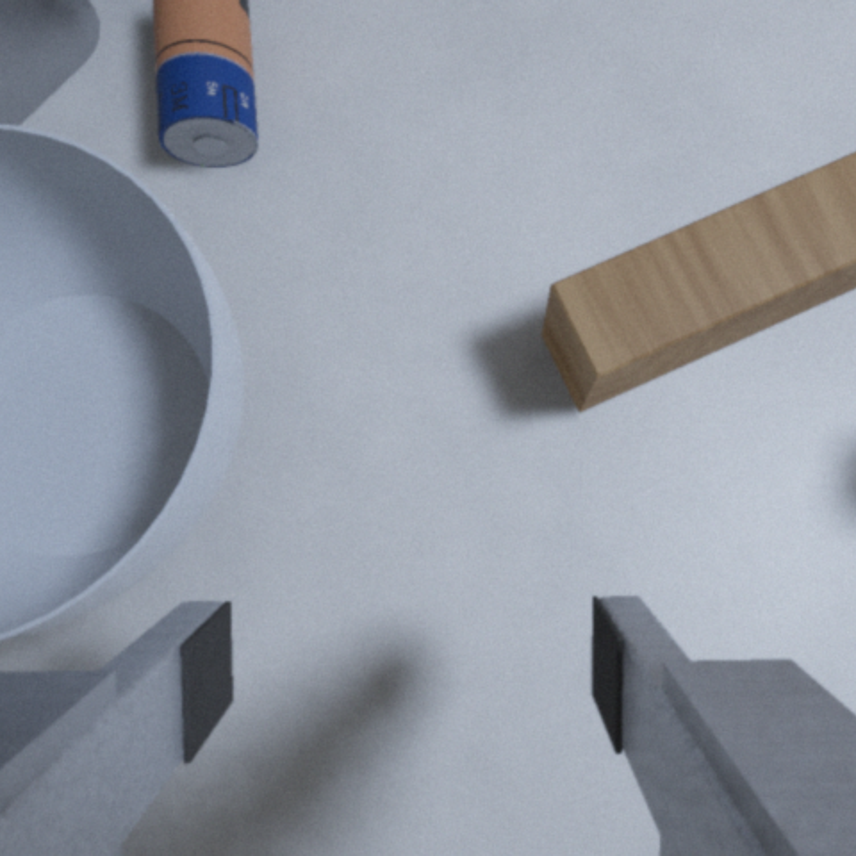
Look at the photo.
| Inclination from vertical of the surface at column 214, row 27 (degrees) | 58 |
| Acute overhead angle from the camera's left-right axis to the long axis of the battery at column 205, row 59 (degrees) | 84 |
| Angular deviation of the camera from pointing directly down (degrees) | 12 |
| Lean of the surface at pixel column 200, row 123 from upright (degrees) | 3 |
